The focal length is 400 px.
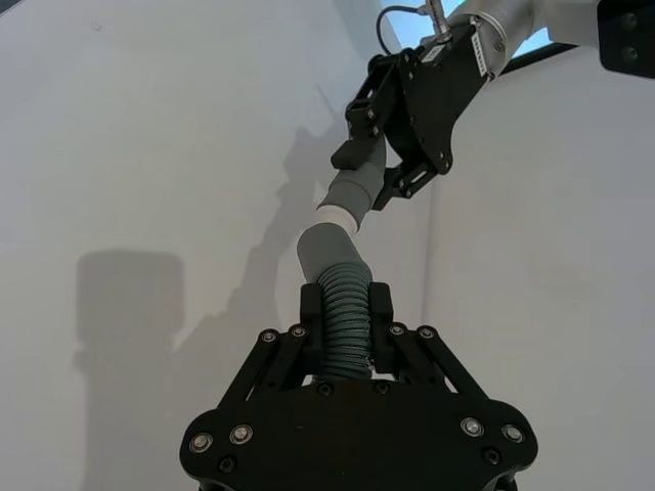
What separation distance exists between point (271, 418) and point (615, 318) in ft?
1.43

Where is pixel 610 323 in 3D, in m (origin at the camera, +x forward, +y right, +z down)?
(0.413, 0.291, 0.082)

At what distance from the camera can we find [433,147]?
0.24 metres

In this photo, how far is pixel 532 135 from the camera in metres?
0.58

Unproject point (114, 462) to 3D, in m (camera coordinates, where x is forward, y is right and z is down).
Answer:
(0.165, -0.089, 0.090)

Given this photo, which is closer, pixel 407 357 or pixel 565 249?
pixel 407 357

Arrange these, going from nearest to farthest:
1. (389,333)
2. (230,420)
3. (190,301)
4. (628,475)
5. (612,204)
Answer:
(230,420) → (389,333) → (190,301) → (628,475) → (612,204)

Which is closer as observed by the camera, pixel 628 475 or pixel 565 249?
pixel 628 475

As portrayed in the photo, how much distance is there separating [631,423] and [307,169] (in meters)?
0.36

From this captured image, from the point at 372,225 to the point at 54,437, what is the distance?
34.5 cm

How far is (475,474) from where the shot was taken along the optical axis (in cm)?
9.7

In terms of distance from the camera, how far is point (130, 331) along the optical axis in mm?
185

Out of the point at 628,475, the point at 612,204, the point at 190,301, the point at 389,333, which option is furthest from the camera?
the point at 612,204

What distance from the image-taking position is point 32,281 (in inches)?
6.13

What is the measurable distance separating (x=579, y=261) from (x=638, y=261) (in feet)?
0.18

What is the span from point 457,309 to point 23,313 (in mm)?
475

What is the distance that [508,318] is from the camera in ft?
1.59

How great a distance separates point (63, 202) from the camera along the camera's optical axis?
0.17 metres

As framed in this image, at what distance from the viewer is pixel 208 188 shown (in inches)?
9.75

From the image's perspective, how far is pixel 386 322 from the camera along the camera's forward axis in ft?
0.52

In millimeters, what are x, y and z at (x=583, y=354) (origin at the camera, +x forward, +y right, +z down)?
(411, 263, 113)

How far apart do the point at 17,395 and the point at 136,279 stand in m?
0.07

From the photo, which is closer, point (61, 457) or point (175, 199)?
point (61, 457)
